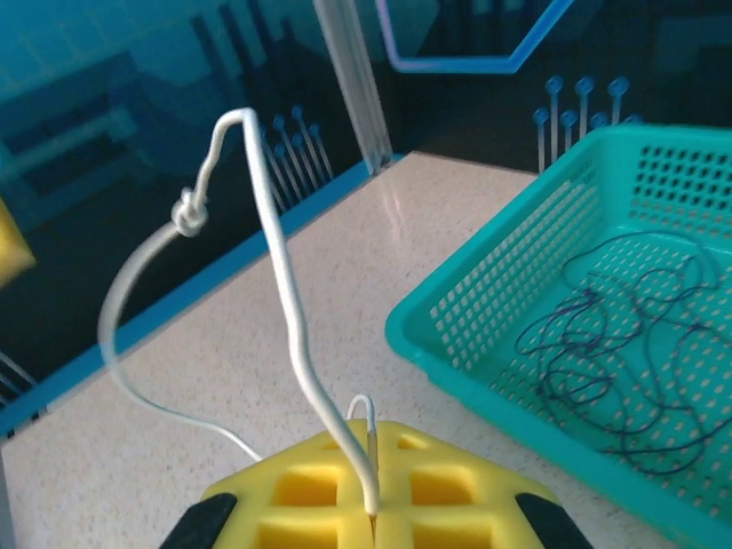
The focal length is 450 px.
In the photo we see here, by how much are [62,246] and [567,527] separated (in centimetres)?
65.0

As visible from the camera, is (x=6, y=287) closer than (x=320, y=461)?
No

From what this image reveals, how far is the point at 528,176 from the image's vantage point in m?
0.62

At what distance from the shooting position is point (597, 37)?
0.46 meters

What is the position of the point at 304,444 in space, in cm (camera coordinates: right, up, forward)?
(-1.1, -3.0, 8.0)

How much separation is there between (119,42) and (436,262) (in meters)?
0.46

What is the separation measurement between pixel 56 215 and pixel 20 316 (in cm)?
13.4

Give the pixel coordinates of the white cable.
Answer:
(286, 286)

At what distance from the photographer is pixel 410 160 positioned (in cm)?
75.8

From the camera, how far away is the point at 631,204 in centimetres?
46.9

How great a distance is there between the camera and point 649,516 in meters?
0.20

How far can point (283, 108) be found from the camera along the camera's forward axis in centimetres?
69.1

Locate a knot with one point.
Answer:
(189, 211)

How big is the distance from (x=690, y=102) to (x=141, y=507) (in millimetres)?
642

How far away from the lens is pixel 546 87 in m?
0.54

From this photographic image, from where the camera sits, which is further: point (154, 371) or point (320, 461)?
point (154, 371)

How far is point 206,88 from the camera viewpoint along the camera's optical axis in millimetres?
609

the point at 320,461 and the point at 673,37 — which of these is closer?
the point at 320,461

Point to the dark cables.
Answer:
(595, 353)

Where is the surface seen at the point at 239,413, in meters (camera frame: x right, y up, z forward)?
(-0.127, -0.133, 0.442)
